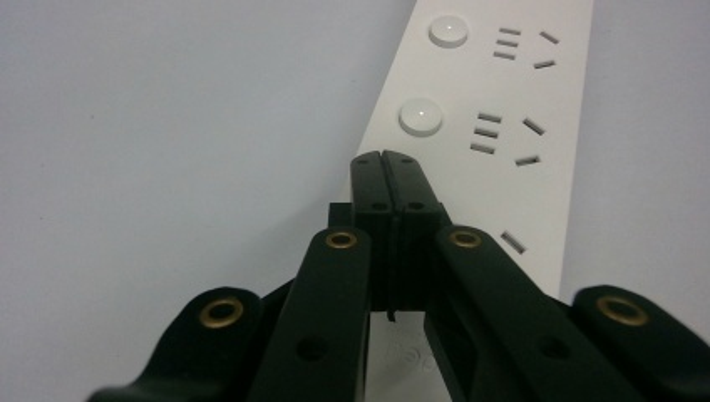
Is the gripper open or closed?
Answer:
It is closed.
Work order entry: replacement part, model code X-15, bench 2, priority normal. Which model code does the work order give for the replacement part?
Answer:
The work order gives the model code X-15.
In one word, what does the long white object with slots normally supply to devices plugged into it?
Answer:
Electricity
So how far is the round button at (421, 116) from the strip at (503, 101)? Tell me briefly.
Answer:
Somewhere around 1.2 inches.
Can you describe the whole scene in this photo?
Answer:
A black gripper reaches in from the bottom of the view, over a white power strip with slotted sockets and round buttons. The strip lies on a plain, pale grey surface.
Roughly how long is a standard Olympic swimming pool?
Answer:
50 metres
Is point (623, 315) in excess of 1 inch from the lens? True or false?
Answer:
True.
